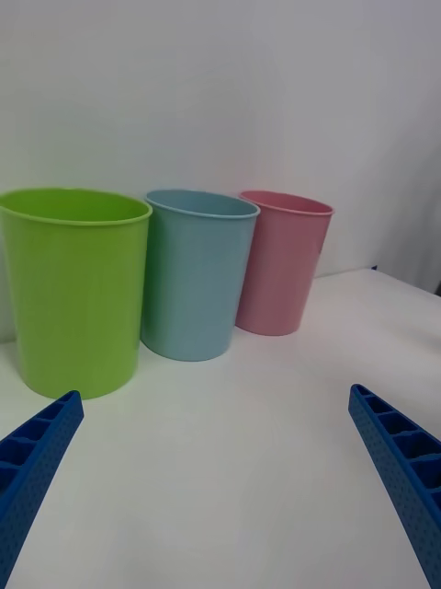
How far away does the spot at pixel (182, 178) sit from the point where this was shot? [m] 0.590 meters
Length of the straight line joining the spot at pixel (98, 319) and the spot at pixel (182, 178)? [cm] 29.6 centimeters
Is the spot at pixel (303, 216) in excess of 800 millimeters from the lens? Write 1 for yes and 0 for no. 0
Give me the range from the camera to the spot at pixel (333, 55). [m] 0.672 meters
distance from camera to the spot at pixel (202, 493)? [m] 0.351 meters
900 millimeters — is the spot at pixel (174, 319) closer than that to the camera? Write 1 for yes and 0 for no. 1
